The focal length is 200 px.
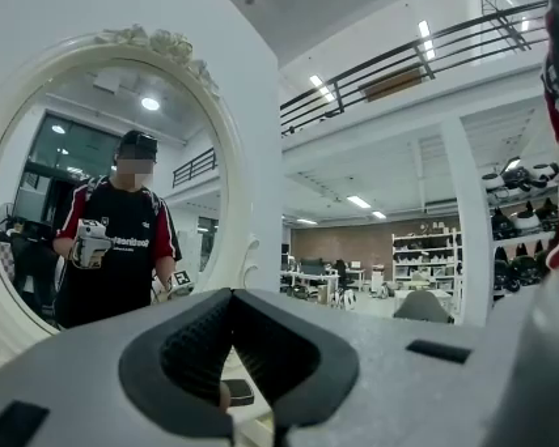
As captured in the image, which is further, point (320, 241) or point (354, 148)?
point (320, 241)

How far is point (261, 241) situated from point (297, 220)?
5.419m

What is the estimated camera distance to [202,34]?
15.09 inches

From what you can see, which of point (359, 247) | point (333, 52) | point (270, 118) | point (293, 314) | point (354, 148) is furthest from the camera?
point (359, 247)

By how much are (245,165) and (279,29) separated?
443.1cm

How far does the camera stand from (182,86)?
0.352 meters

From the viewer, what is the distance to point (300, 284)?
19.300 feet

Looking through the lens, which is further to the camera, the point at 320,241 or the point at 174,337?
the point at 320,241

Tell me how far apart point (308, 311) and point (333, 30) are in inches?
187.14

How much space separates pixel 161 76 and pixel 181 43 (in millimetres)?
88

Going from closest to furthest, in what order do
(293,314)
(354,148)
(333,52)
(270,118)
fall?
1. (293,314)
2. (270,118)
3. (354,148)
4. (333,52)

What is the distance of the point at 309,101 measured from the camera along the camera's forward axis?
3.101 meters

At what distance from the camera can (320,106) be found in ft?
9.539

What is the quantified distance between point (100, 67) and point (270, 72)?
0.678 m

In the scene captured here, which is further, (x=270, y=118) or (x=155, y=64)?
(x=270, y=118)

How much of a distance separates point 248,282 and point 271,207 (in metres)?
0.238

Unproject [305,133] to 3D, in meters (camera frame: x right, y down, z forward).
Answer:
(0.423, -1.287, 2.752)

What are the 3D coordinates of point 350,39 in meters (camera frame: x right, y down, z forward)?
(1.767, -3.755, 3.206)

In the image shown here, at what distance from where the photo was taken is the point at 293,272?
229.71 inches

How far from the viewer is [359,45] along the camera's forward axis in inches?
129.73

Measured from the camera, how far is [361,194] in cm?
494.3

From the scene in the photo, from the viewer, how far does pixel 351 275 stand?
644.0cm

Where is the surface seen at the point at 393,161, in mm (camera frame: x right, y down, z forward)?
(1921, -957, 3118)
